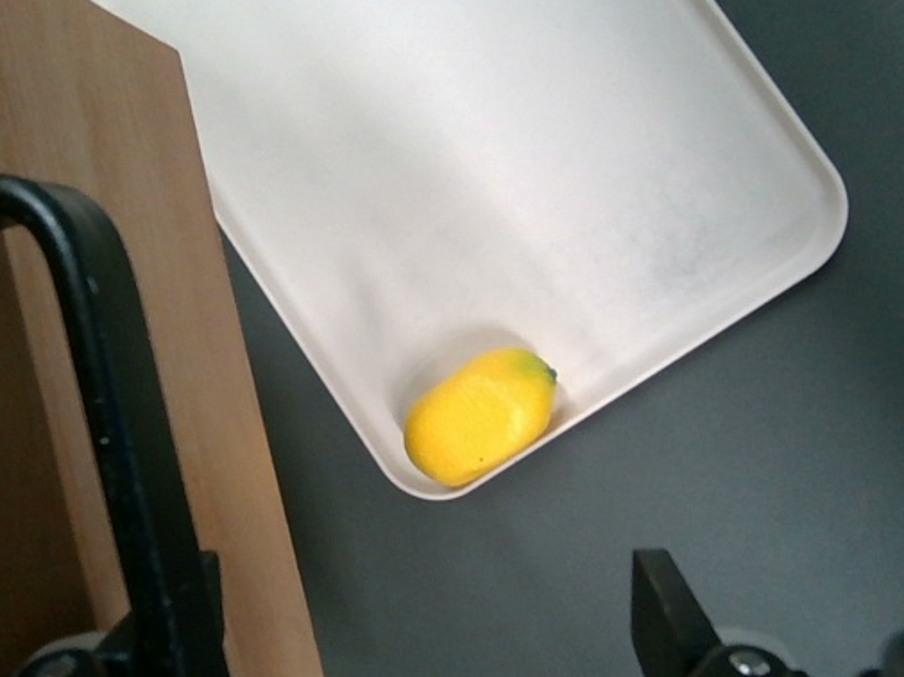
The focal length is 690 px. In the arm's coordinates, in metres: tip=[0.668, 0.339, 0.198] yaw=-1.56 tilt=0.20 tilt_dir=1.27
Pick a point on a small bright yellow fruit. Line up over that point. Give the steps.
Small bright yellow fruit: at (486, 412)
Where the gripper would land: (516, 414)
Offset right in the image ≈ -0.015 m
Offset up in the image ≈ 0.001 m
Image right, in the arm's axes = (cos(yaw), sin(yaw)) = (cos(-1.56), sin(-1.56)) = (0.011, -1.000)
Image up, in the arm's axes = (-sin(yaw), cos(yaw)) = (1.000, 0.011)
Move = offset right × image right + offset up × image up = -0.015 × (0.011, -1.000) + 0.001 × (1.000, 0.011) = (0.001, 0.015) m
Target = tip + move = (0.668, 0.339) + (0.001, 0.015) = (0.669, 0.354) m
Length of the move = √(0.001² + 0.015²) = 0.015 m
Lined up to begin with (within 0.02 m)? 0.015 < 0.02, so yes
